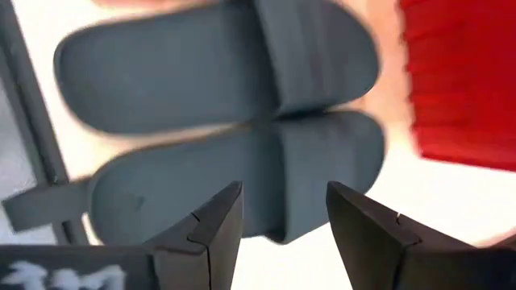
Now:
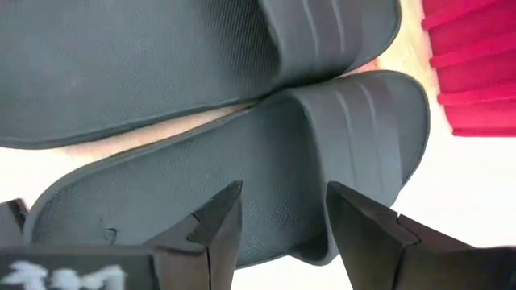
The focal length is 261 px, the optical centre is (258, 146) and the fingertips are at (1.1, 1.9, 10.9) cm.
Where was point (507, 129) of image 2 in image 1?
[465, 158]
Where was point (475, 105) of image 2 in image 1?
[439, 137]
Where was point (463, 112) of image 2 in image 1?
[430, 141]
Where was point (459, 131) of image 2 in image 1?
[425, 156]
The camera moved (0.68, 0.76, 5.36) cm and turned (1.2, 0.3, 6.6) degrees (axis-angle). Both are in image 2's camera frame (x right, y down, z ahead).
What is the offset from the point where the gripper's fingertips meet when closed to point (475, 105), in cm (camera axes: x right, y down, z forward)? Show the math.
Match in image 1: (439, 137)
Lens distortion: small
Corrected for the turn = (439, 137) rotated by (-1.2, -0.3, -6.6) degrees = (435, 122)
Shift in x = 435 - 475 = -40 px
Pixels from centre = 435 - 258 = 177 px
Depth = (focal length · move right - pixels from centre · move ahead) / shift = (261 · 0.68 - 177 · 5.36) / (-40) = (177.48 - 948.72) / (-40) = -771.24 / (-40) = 19.3 cm
Right of the camera ≈ 16.2 cm
Down from the camera ≈ -3.1 cm
Offset = (right, down, depth) - fingertips = (16.2, -3.1, 19.3) - (1.1, 1.9, 10.9) = (15.1, -5.0, 8.4) cm
Between the fingers? no
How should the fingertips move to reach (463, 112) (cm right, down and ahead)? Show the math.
Match in image 1: (430, 141)
Lens distortion: small
Corrected for the turn = (430, 141) rotated by (-1.2, -0.3, -6.6) degrees = (426, 127)
Shift in x = 426 - 463 = -37 px
Pixels from centre = 426 - 258 = 168 px
Depth = (focal length · move right - pixels from centre · move ahead) / shift = (261 · 0.68 - 168 · 5.36) / (-37) = (177.48 - 900.48) / (-37) = -723 / (-37) = 19.5 cm
Right of the camera ≈ 15.5 cm
Down from the camera ≈ -2.6 cm
Offset = (right, down, depth) - fingertips = (15.5, -2.6, 19.5) - (1.1, 1.9, 10.9) = (14.4, -4.5, 8.6) cm
Between the fingers? no
